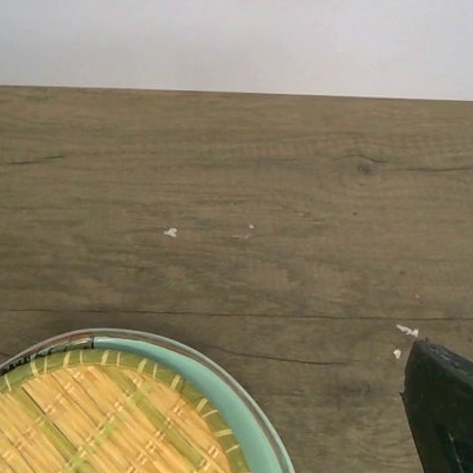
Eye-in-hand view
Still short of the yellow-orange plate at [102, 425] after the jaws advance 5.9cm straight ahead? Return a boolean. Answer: true
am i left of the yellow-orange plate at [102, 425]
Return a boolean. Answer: false
